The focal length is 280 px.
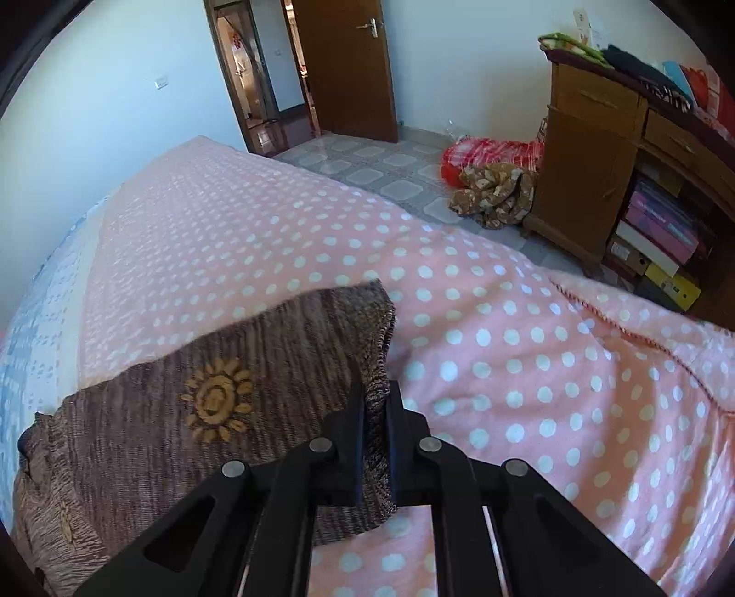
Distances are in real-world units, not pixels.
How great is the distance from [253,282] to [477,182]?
3.889 feet

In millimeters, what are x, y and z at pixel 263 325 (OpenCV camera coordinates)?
(-70, 6, 177)

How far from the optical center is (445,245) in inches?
8.25

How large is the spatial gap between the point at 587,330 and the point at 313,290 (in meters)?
0.190

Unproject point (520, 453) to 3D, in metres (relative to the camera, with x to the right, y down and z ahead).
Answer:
(0.072, 0.065, 0.111)

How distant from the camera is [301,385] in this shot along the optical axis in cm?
14.6

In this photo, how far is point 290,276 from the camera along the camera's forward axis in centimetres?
20.4

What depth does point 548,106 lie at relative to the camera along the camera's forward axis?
0.576 metres

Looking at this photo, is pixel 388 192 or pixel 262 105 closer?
pixel 388 192

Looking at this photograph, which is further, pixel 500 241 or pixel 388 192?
pixel 388 192

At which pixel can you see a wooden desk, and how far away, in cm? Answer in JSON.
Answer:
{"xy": [593, 174], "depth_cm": 60.6}

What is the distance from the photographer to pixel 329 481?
0.206ft

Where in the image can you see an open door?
(344, 70)

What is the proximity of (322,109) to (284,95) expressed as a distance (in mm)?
1481

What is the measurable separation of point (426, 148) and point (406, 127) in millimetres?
229

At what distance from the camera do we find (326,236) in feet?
0.747

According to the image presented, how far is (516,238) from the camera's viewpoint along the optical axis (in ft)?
3.485

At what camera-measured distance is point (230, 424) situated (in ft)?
0.452

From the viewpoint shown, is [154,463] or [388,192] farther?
[388,192]
